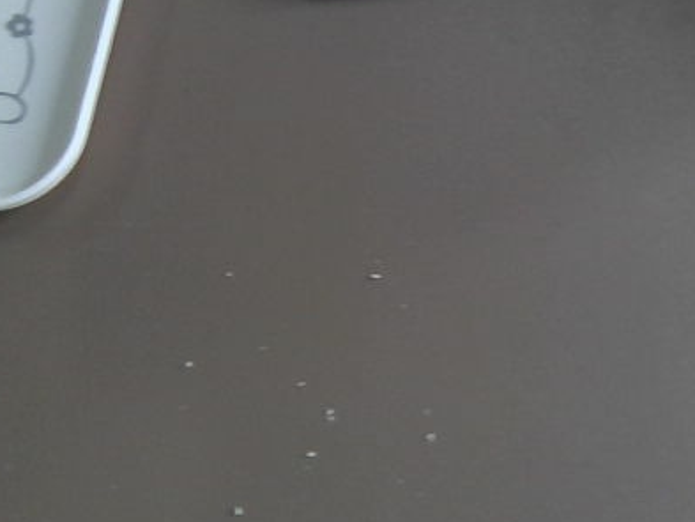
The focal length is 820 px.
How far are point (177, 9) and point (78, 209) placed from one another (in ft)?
0.282

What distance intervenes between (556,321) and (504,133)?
0.072 meters

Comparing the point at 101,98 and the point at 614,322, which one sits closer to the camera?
the point at 614,322

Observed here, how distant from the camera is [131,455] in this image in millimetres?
293

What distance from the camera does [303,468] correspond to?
0.287 m

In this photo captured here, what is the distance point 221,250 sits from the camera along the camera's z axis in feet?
0.995

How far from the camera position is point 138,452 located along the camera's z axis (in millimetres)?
293

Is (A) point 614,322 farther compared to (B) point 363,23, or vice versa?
(B) point 363,23

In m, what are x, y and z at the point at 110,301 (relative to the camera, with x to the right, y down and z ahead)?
(-0.086, 0.015, 0.304)

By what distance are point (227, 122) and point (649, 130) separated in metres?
0.158

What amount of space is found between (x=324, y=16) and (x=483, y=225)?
102 mm

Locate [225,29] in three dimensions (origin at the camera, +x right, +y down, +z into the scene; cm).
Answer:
(-4.7, -8.9, 31.9)

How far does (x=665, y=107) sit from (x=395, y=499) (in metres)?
0.174

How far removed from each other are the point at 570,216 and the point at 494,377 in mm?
65

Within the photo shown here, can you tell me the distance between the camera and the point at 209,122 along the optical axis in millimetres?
313

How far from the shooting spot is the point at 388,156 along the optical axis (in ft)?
0.997

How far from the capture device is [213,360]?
0.296 metres

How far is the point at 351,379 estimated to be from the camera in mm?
290

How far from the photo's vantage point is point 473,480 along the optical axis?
0.919ft

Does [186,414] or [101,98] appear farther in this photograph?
[101,98]

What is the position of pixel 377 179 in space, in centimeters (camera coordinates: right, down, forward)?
(1.1, -3.0, 30.3)
